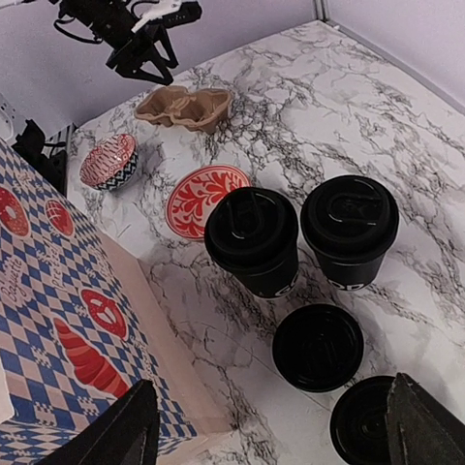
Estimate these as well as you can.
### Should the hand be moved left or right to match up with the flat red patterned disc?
My answer: left.

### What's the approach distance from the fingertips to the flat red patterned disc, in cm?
Close to 37.0 cm.

